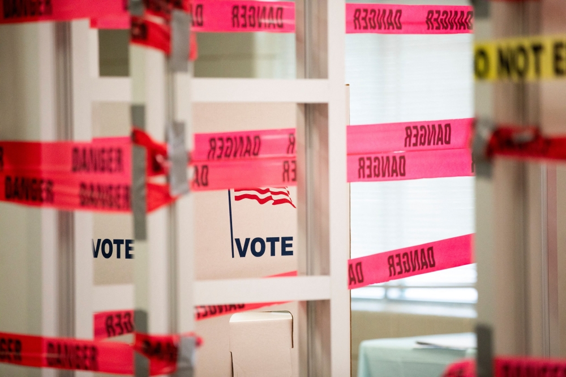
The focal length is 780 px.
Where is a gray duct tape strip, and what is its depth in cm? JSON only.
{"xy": [139, 192], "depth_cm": 150.4}
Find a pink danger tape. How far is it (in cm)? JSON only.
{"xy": [408, 19], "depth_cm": 225.6}
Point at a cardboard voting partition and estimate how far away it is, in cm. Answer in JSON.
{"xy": [242, 230], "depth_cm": 257.8}
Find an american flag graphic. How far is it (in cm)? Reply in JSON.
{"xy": [264, 195], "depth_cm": 259.1}
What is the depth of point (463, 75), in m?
3.34
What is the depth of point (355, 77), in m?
3.44
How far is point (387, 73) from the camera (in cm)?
341.6
